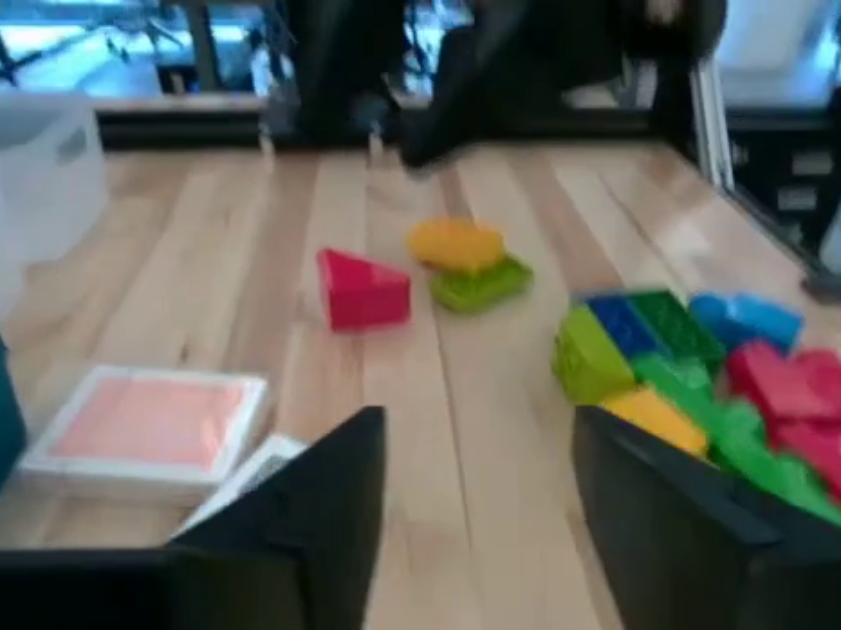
In the real world, how wide is the single red brick at [363, 289]? Answer: About 0.05 meters.
what is distance of the yellow-on-green brick at [468, 262] to the camera Answer: About 0.37 meters.
Say how far the yellow-on-green brick at [468, 262] is from the single red brick at [363, 289]. Answer: About 0.07 meters.
